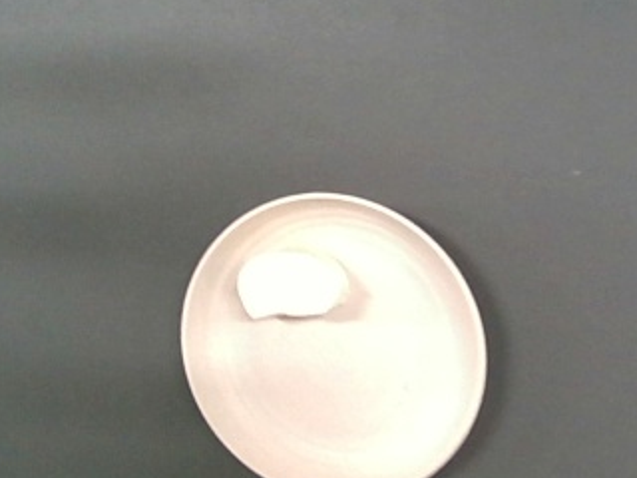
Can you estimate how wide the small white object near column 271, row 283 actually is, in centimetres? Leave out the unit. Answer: 3.8
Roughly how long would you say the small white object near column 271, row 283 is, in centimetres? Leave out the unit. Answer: 6.6
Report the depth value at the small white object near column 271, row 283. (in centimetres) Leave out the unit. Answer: 45.8
